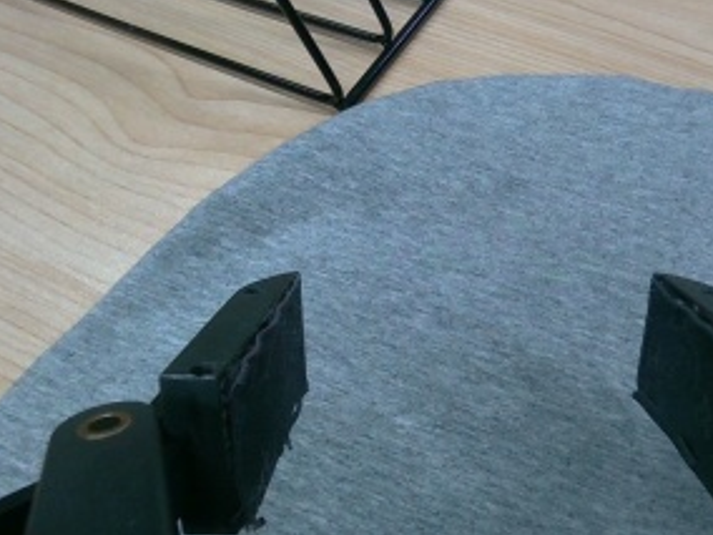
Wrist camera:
[request] Roughly how much farther back than the spot at [375, 370] is the spot at [18, 139]?
(A) 6 centimeters
(B) 10 centimeters
[reply] A
[request] Could you estimate how far the flat grey beanie @ [498, 259] is from the camera?
(A) 14 centimeters
(B) 8 centimeters
[reply] A
[request] Pick the farther one: the spot at [330, 350] or the spot at [666, 445].
(A) the spot at [666, 445]
(B) the spot at [330, 350]
[reply] B
[request] In three-dimensional space, how far apart are the spot at [455, 172] and the flat grey beanie @ [498, 259]?
(A) 6 centimeters
(B) 3 centimeters
[reply] B
[request] What is the depth value of the spot at [455, 172]?
(A) 8 centimeters
(B) 16 centimeters
(C) 31 centimeters
[reply] B
[request] The spot at [515, 445] is how far from the camera?
(A) 25 centimeters
(B) 12 centimeters
[reply] B
[request] How far away does the spot at [21, 262] sit from the point where this was shot?
(A) 9 centimeters
(B) 17 centimeters
(C) 65 centimeters
(D) 33 centimeters
[reply] B
[request] What distance separates the spot at [375, 370] from the spot at [18, 139]?
(A) 7 centimeters
(B) 31 centimeters
(C) 15 centimeters
[reply] C
